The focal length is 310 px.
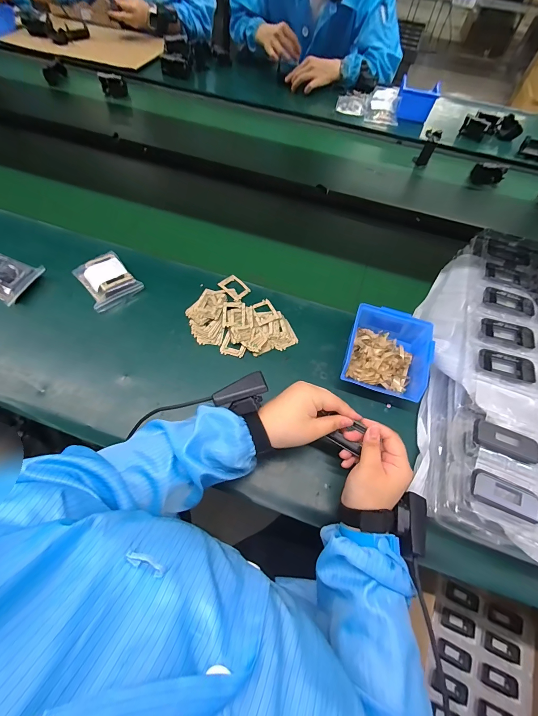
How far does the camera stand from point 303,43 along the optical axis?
101.2 cm

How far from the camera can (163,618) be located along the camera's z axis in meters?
0.214

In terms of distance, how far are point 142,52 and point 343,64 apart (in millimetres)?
669

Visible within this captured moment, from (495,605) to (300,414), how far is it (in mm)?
806

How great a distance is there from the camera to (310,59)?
0.892m

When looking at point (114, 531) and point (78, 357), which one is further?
point (78, 357)

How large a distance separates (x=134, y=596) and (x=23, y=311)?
1.729 ft

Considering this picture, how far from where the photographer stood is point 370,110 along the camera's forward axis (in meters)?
0.882

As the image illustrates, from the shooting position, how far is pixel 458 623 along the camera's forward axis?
72.2 cm

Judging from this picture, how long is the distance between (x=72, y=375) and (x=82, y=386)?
0.027 metres

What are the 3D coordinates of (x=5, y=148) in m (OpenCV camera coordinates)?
(-0.983, -0.784, 1.154)

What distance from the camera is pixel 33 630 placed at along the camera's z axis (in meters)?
0.179

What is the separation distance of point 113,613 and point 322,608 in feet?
0.976

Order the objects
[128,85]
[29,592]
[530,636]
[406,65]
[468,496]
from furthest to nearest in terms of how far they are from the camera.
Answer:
[406,65] → [128,85] → [530,636] → [468,496] → [29,592]

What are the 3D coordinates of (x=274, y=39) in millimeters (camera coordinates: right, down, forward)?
(15, -917, 888)

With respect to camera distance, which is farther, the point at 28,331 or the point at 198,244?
the point at 198,244

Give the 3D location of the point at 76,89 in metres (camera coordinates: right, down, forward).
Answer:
(-0.557, -0.776, 0.893)

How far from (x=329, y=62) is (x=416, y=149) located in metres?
0.365

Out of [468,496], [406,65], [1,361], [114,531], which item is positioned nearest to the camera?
[114,531]

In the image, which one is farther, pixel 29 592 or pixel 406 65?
pixel 406 65

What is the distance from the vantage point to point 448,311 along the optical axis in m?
0.522

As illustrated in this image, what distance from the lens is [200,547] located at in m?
0.286

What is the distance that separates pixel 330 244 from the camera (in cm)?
78.6
